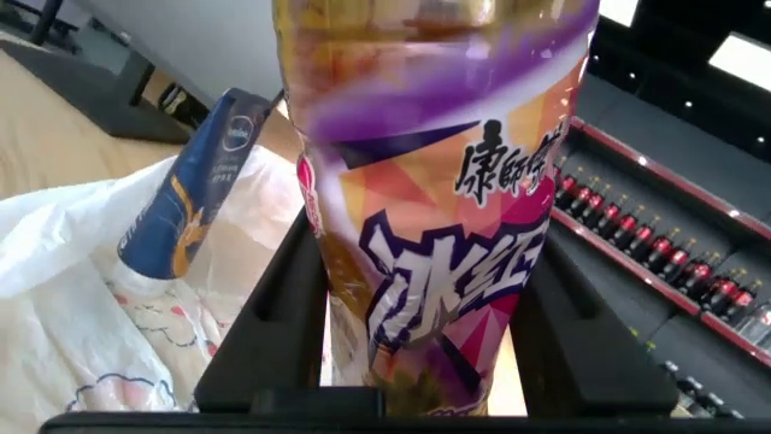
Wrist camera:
Test: the tube at (199, 193) width greater than 10 cm? Reply YES or NO.

NO

Looking at this picture, how long is the tube at (199, 193)?

16.7 cm

Looking at this photo, is the bottle at (434, 205) or the bag at (72, 301) farther from where the picture was taken?

the bag

